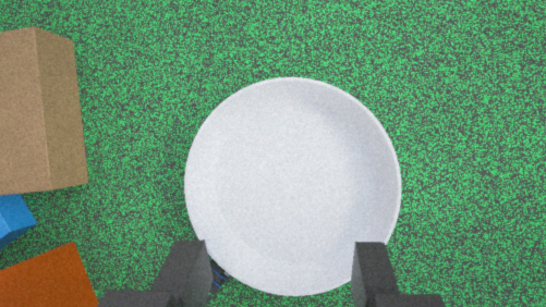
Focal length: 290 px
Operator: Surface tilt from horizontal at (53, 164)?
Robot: 88°
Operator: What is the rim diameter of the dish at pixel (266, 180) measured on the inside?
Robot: 13.9 centimetres
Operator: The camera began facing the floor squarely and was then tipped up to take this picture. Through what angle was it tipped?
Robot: 13°
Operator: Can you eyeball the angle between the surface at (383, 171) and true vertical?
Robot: 32°
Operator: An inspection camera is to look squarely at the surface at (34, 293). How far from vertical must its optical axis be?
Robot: 90°
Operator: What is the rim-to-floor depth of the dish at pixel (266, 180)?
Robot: 2.3 centimetres
